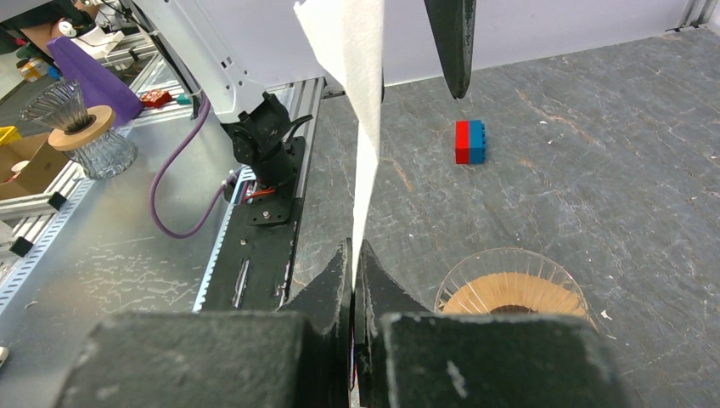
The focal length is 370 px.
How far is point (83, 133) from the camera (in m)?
0.662
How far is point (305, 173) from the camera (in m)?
0.615
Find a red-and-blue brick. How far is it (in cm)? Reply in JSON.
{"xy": [469, 127], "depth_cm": 55.0}
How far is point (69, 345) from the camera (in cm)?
49.3
